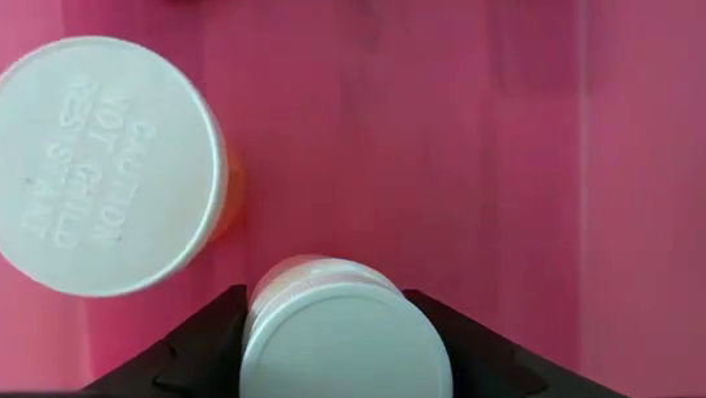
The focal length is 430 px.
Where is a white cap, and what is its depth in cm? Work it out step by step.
Position in the image: (97, 160)
Endpoints: (40, 47), (149, 283)
Size in pixels = √((149 − 40)² + (283 − 47)²) = 260 px
Physical size ≈ 4.5 cm
Distance = focal length × physical size ÷ size in pixels = 430 × 4.5 ÷ 260 = 7.4 cm
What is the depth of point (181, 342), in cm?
7.4
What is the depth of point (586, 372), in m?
0.14
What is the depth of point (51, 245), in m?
0.07
